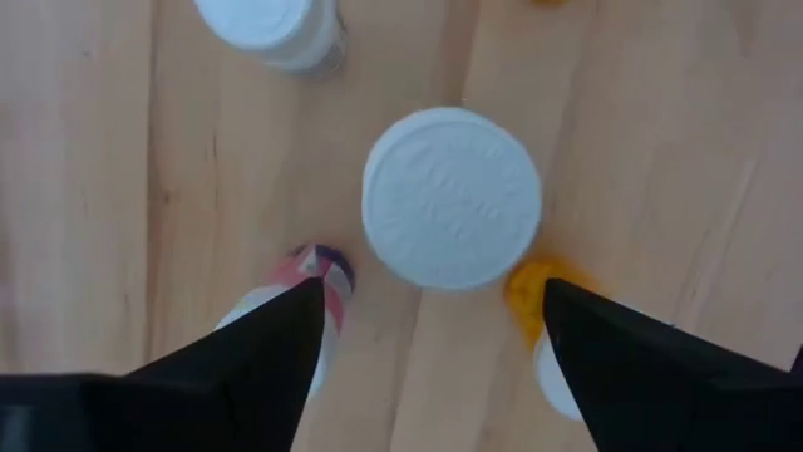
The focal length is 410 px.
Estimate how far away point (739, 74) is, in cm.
18.3
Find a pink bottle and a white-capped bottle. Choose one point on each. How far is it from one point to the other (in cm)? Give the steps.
Pink bottle: at (318, 266), depth ≈ 17.5 cm
White-capped bottle: at (453, 199), depth ≈ 10.6 cm
Gap across the image ≈ 5.5 cm
Depth gap = 17.5 - 10.6 = 6.9 cm
Distance = sqrt(gap across the image^2 + depth gap^2) = sqrt(5.5^2 + 6.9^2) = 8.8 cm
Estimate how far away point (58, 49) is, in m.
0.180
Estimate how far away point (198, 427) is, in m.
0.051
